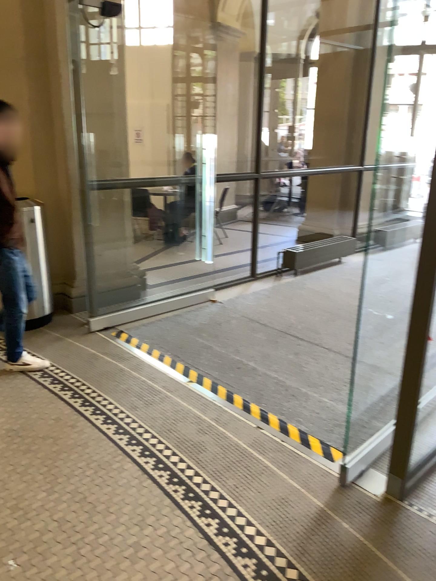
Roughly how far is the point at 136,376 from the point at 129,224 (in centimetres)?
208

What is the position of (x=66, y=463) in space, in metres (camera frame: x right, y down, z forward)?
(-0.74, 0.84, 2.35)

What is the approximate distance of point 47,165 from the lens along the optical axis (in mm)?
4141

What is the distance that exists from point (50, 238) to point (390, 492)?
3.42 metres

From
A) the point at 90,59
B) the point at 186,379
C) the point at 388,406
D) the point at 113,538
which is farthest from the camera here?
the point at 90,59

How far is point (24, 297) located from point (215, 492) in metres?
1.80

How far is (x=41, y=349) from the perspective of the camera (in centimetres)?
356

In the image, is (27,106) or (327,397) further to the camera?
(27,106)

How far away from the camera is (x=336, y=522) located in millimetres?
2021

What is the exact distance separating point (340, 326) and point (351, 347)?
1.32 ft

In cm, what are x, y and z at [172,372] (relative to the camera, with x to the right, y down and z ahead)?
(-31, 56, 326)

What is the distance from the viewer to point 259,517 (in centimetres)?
204

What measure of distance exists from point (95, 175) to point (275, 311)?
78.6 inches

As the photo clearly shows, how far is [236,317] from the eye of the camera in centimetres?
428

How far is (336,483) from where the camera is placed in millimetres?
2232

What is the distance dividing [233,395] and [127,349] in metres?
1.00

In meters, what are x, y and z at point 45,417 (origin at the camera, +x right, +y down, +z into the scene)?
(-0.97, 0.72, 2.72)

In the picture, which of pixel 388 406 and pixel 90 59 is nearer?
pixel 388 406

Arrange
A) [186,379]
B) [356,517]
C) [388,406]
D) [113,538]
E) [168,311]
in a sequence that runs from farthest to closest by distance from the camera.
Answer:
[168,311], [186,379], [388,406], [356,517], [113,538]

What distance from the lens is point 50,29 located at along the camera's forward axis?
3.77 meters

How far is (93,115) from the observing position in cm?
408

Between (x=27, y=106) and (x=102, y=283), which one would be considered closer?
(x=27, y=106)

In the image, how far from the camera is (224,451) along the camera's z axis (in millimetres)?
2461
